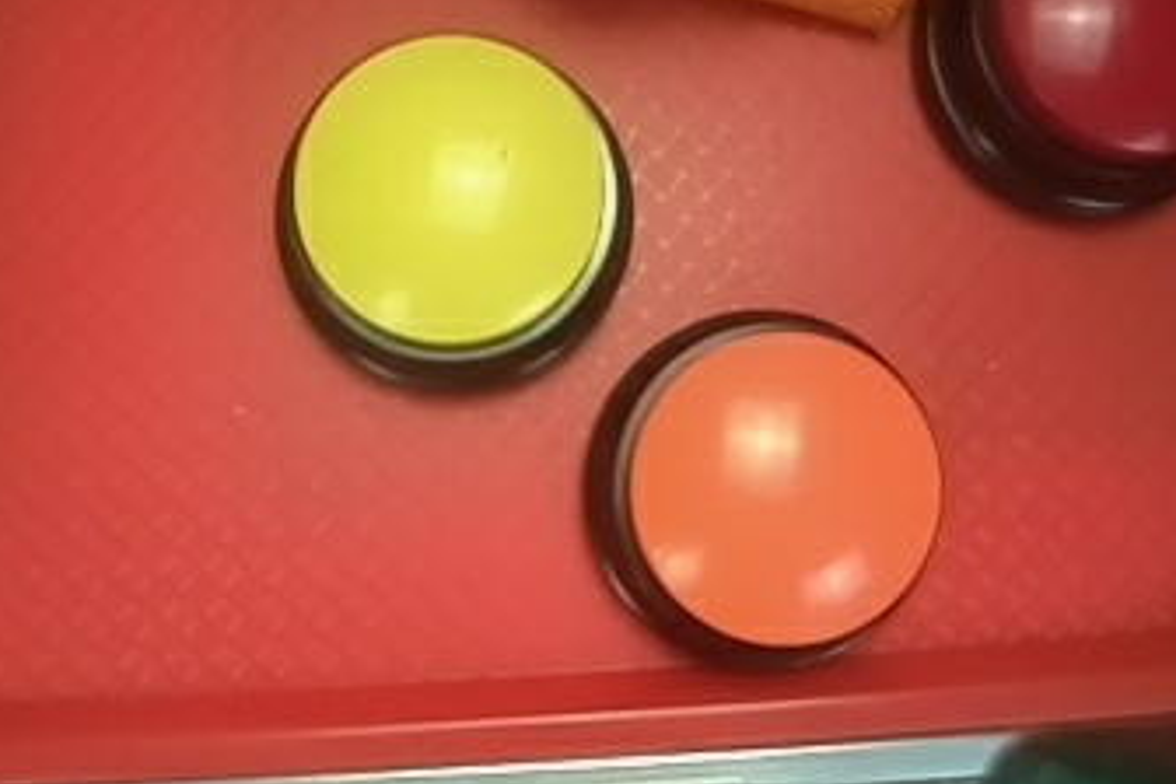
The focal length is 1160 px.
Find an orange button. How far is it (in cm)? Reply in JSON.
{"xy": [768, 481], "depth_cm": 25.4}
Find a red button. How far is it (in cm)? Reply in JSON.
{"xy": [1097, 26], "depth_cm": 25.6}
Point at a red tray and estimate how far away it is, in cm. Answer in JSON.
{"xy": [1, 589], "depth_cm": 28.5}
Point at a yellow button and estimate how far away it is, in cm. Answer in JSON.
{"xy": [456, 197], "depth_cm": 25.2}
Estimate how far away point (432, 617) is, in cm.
28.4
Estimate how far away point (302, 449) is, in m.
0.286
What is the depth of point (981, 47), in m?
0.262
